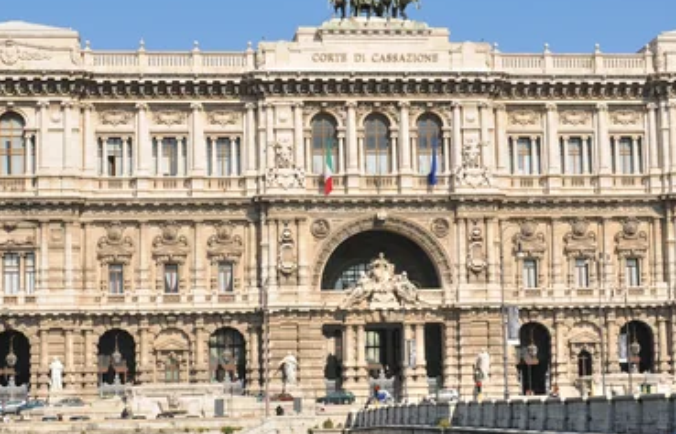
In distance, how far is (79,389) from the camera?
255ft

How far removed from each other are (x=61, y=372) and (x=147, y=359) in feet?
15.6

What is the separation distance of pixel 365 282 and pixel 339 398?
6.89 metres

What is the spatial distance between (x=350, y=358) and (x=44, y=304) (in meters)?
15.7

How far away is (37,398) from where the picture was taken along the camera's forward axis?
253 feet

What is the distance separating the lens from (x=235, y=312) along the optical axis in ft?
262

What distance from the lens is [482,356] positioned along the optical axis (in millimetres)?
78125

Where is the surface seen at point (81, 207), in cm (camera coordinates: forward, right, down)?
(7967, -1317, -47)

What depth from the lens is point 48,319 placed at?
78.1 meters

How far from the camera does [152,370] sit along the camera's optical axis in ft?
259

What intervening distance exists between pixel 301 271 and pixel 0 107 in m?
17.6

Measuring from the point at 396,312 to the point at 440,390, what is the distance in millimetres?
4575

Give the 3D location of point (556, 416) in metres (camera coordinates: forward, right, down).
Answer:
(31.43, 4.40, 4.03)

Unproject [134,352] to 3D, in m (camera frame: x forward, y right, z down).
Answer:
(79.68, -10.45, 6.96)

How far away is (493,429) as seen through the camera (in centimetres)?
3584

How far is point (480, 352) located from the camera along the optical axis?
261 ft

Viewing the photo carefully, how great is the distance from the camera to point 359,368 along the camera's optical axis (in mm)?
78866

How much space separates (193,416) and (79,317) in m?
12.2
